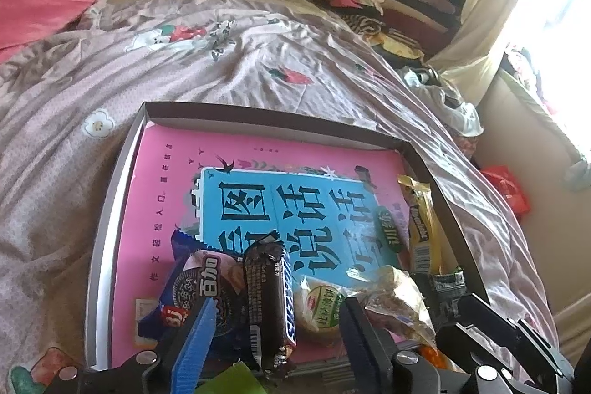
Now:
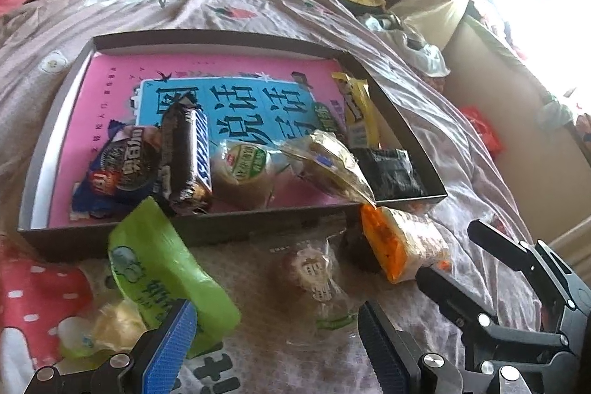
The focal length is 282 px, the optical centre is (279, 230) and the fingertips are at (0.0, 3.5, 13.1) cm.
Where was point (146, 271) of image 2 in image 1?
out of view
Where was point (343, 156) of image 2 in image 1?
[418, 307]
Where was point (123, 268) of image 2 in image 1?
out of view
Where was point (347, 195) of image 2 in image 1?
[413, 337]
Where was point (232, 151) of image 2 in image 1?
[313, 293]
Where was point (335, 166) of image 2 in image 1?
[412, 322]
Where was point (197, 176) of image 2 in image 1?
[287, 339]
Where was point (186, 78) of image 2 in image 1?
[251, 171]
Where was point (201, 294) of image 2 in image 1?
out of view
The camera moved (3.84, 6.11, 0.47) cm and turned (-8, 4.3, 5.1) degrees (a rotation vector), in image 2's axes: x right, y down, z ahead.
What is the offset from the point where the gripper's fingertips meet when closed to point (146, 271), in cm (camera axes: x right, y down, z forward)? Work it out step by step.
Same point in image 1: out of view, so can't triangulate
Estimated depth ≈ 11.8 cm
Right of the camera ≈ -6.1 cm
Down from the camera ≈ 1.9 cm
Offset = (right, down, depth) - fingertips = (-6.1, 1.9, 11.8) - (0.0, 3.5, 13.1) = (-6.1, -1.6, -1.3) cm
Would the fingertips close on that exact spot? no
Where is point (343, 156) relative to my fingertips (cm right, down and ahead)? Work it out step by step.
Same point in image 1: (418, 307)
Lens distortion: too large to triangulate
Estimated depth ≈ 15.9 cm
Right of the camera ≈ 3.7 cm
Down from the camera ≈ -4.4 cm
Offset = (right, down, depth) - fingertips = (3.7, -4.4, 15.9) - (0.0, 3.5, 13.1) = (3.7, -7.9, 2.8) cm
Would the fingertips close on that exact spot? no
